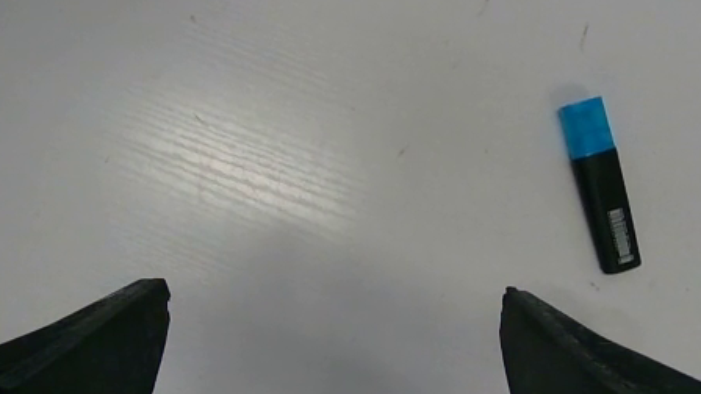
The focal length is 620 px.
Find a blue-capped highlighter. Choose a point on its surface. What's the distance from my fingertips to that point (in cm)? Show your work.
Where the fingertips would meet: at (330, 298), depth ≈ 14.9 cm
Blue-capped highlighter: at (593, 154), depth ≈ 35.9 cm
Forward = object depth - fingertip depth = 35.9 - 14.9 = 21.0 cm
Right of the fingertips ≈ 14.6 cm
Down from the fingertips ≈ -6.1 cm
Total distance = √(forward² + right² + down²) = √(21.0² + 14.6² + (-6.1)²) = 26.3 cm
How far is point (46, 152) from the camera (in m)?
0.34
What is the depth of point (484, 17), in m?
0.37
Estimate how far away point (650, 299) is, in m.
0.38
